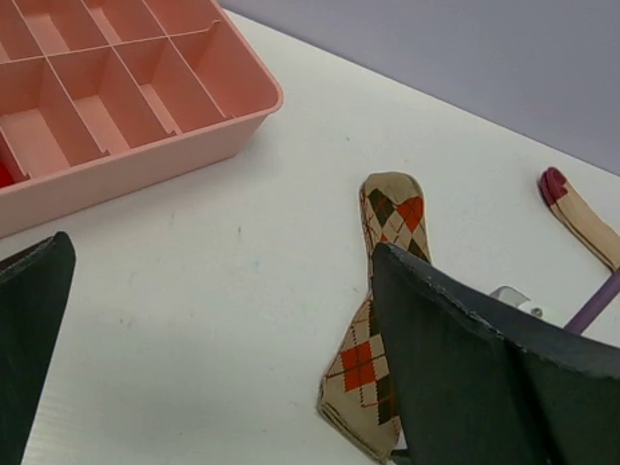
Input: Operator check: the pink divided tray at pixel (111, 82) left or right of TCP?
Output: Left.
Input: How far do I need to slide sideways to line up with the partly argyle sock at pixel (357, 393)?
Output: Right by 10 cm.
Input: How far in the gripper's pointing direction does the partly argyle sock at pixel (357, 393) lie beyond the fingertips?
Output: 6 cm.
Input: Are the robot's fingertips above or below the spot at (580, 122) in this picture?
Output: Below.
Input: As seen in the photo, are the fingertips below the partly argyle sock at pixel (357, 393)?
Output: No.
